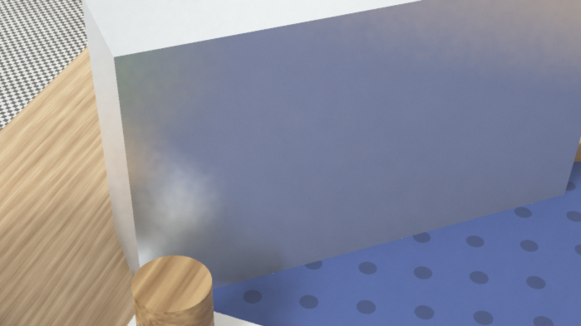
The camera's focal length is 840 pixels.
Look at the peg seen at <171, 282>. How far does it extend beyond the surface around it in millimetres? 28 mm.
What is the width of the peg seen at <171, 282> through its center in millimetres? 23 mm.
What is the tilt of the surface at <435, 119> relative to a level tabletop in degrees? 90°.
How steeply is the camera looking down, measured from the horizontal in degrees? 36°.
